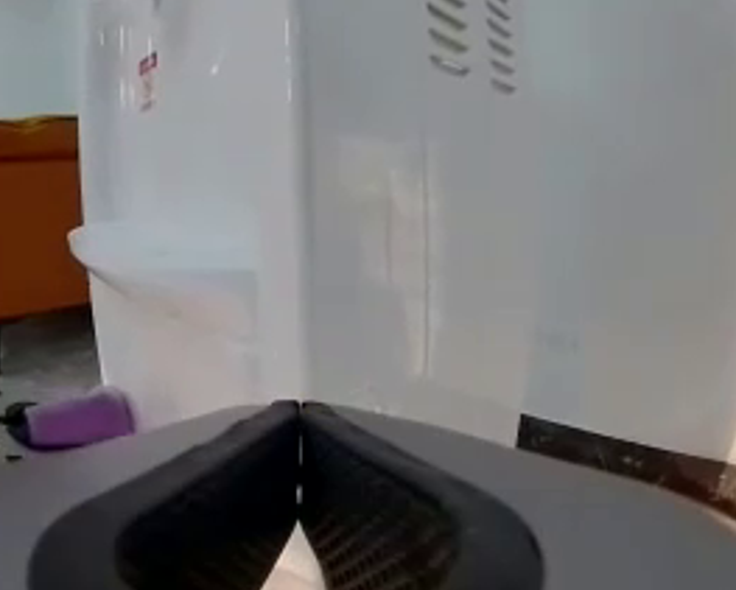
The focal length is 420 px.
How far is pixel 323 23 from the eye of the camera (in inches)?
5.09

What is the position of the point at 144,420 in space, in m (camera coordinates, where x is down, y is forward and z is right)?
(0.106, 0.311, -0.172)

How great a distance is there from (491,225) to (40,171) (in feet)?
3.550

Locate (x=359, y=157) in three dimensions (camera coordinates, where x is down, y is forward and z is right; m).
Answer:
(-0.052, 0.157, -0.003)

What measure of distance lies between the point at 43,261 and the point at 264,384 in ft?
3.481

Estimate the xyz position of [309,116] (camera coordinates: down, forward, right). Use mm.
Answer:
(-60, 132, -19)

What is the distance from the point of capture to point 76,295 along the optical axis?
3.220 feet

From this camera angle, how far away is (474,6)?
0.725 ft

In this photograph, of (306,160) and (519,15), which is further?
(519,15)

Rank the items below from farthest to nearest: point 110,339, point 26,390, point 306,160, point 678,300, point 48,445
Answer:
1. point 26,390
2. point 678,300
3. point 110,339
4. point 48,445
5. point 306,160

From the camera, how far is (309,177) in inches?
5.42

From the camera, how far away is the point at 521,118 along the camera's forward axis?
295 mm

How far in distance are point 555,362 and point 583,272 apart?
0.475 feet

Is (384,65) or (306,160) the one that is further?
(384,65)

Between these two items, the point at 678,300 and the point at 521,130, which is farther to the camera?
the point at 678,300

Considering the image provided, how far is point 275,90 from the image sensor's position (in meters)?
0.129

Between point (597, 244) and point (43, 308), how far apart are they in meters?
1.200

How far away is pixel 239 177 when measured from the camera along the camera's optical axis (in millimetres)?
212

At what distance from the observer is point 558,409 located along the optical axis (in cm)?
65.4

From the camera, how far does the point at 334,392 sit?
0.170m

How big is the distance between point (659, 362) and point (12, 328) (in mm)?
1685

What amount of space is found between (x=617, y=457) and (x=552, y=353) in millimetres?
191

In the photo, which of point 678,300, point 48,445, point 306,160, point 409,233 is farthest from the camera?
point 678,300
